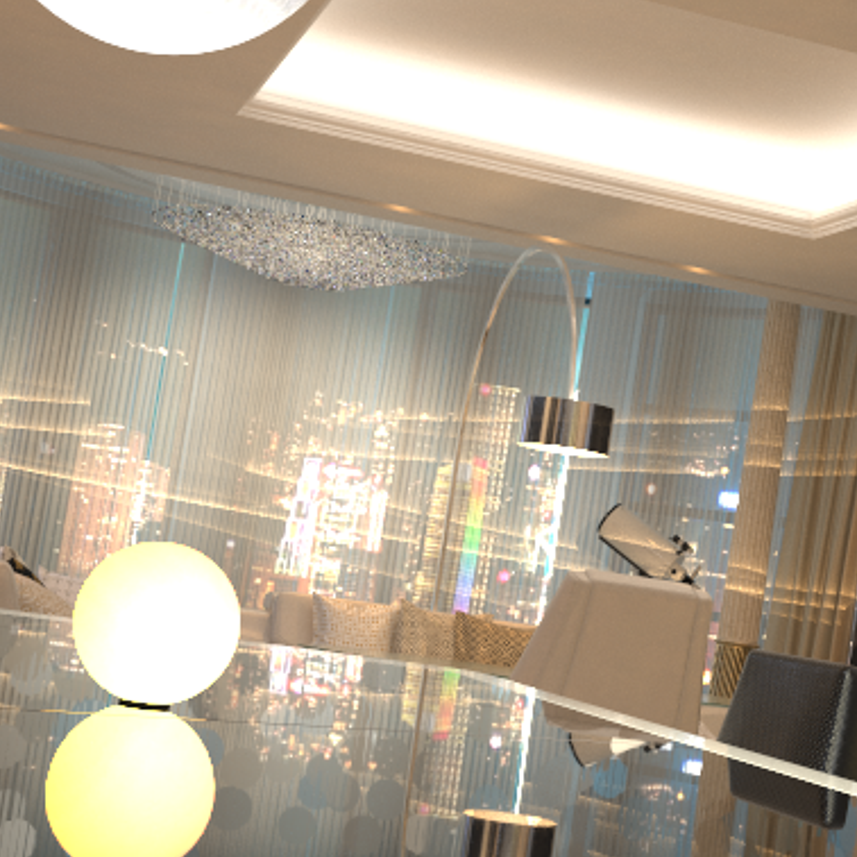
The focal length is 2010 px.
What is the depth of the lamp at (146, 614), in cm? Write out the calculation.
Opposite edges: (72, 623), (240, 623)
Real size ≈ 12.9 cm
Size in pixels = 240 − 72 = 168 px
Depth = focal length × real size ÷ size in pixels = 2010 × 12.9 ÷ 168 = 154.3 cm
